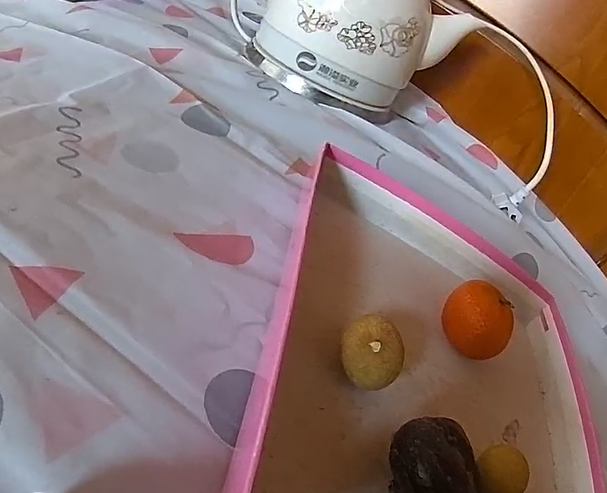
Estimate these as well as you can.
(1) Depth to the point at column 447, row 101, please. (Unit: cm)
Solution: About 54.1 centimeters.
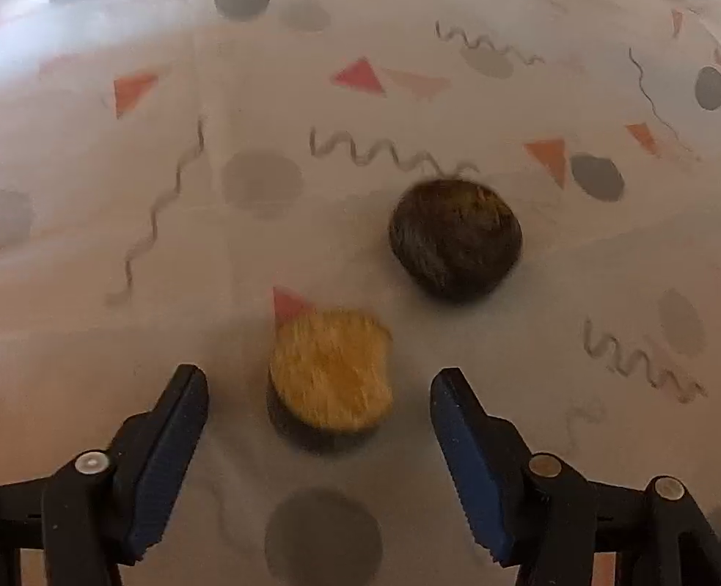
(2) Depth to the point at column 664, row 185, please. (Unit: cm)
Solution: About 19.7 centimeters.
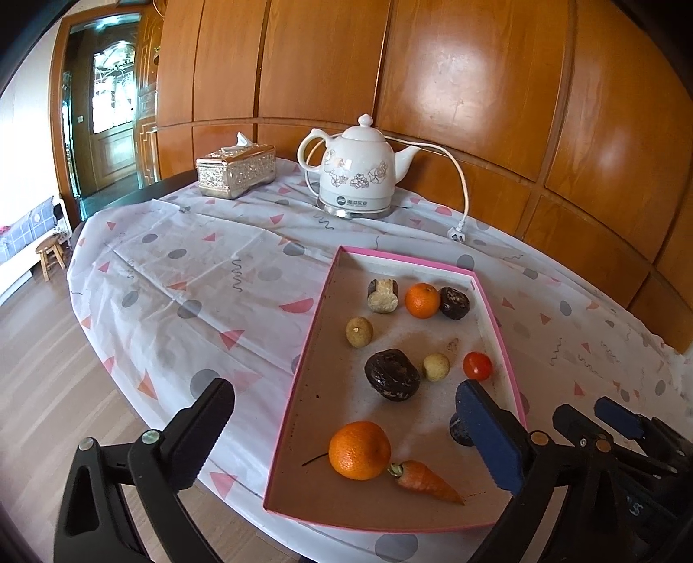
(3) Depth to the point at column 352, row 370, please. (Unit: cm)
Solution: About 23.2 centimeters.
